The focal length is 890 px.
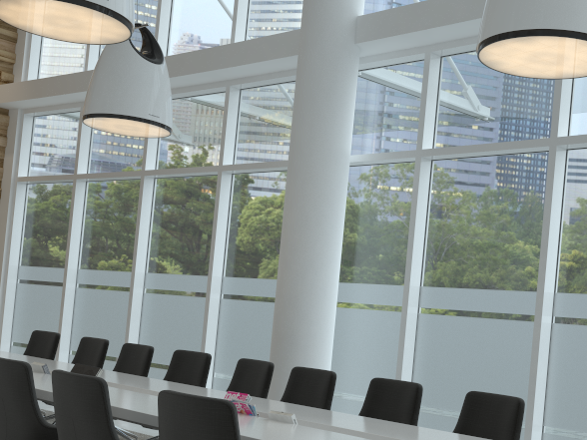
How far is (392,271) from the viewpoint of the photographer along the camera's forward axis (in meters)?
9.39

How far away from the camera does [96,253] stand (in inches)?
522

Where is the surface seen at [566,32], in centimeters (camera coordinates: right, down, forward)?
(156, -107, 508)

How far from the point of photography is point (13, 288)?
1448 centimetres

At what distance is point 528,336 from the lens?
803cm

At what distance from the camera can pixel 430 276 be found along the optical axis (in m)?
9.00

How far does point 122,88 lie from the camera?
8.73 m

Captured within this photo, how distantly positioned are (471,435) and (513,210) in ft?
10.8

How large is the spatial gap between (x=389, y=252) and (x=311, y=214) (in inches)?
38.2

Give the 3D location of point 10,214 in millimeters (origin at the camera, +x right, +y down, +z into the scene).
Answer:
(-4483, -72, 14559)

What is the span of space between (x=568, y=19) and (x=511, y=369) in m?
3.98

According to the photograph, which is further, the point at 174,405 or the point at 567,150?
the point at 567,150

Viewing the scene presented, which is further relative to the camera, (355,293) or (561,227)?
(355,293)

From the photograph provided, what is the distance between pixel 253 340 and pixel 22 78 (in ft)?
21.8

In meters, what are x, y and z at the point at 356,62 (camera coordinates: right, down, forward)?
(0.68, -1.66, 9.57)

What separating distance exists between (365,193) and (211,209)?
2.64 meters

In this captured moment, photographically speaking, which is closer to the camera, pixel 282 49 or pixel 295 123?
pixel 295 123

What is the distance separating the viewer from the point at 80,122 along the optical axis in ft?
44.9

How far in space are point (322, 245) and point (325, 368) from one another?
4.20 feet

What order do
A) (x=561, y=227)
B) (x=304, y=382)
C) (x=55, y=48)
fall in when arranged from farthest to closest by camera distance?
(x=55, y=48) > (x=561, y=227) > (x=304, y=382)

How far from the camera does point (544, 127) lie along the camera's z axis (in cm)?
827

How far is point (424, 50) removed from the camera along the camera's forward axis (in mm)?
9308

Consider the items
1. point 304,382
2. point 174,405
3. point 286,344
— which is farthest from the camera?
point 286,344
